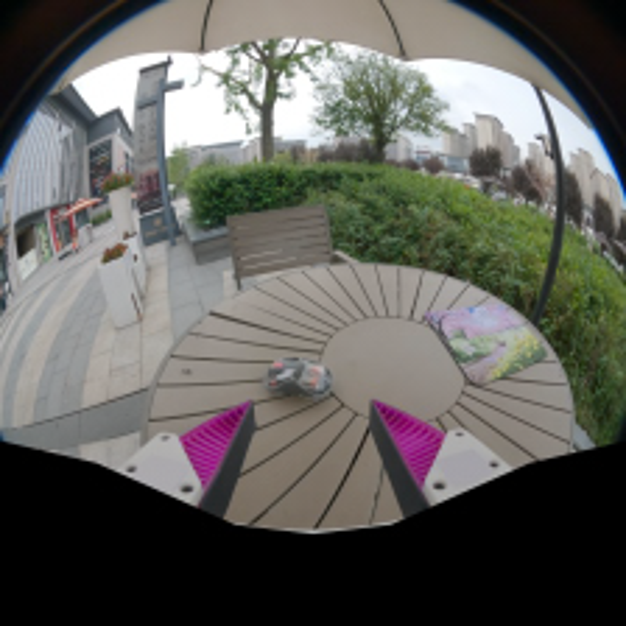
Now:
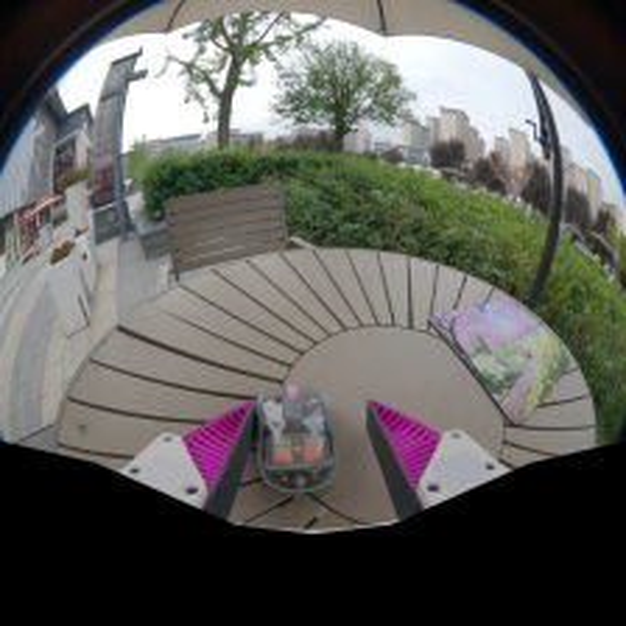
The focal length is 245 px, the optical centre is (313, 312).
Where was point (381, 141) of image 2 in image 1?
[422, 149]
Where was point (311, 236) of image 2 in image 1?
[355, 247]
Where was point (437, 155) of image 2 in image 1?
[475, 163]
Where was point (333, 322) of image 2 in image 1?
[359, 313]
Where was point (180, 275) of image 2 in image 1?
[241, 280]
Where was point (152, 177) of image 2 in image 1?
[201, 187]
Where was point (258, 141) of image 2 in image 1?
[300, 149]
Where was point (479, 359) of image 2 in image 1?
[455, 341]
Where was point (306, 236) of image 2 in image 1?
[349, 247]
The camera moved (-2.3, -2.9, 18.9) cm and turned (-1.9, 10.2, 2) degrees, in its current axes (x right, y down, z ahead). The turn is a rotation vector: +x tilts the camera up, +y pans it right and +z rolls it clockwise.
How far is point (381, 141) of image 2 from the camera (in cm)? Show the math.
Same point in image 1: (422, 149)
Lens distortion: too large to triangulate
Estimated depth ~ 508.8 cm
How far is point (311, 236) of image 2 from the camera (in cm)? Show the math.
Same point in image 1: (355, 247)
Lens distortion: small
With the camera's turn undone = (355, 247) rotated by (1.9, -10.2, -2) degrees = (309, 238)
Disparity in x = 309 - 311 = -2 px, too small to triangulate
Estimated depth ~ 235.9 cm
